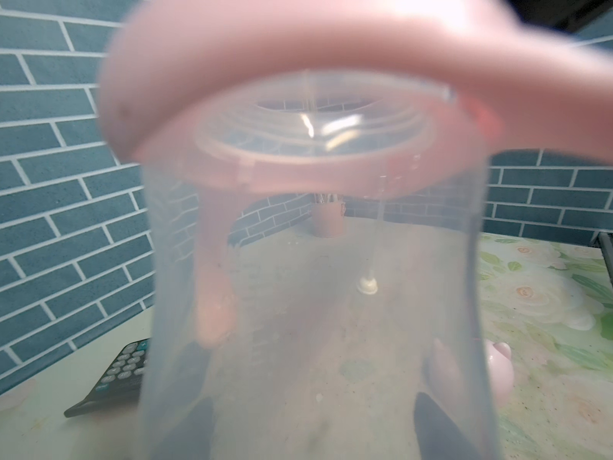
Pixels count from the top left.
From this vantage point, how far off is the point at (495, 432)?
24.4 cm
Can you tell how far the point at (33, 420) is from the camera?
33.1 cm
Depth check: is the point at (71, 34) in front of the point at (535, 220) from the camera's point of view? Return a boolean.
true
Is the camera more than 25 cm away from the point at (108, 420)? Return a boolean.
true
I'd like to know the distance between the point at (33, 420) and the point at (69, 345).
15.3 cm
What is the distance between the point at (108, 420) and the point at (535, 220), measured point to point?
90.0 cm
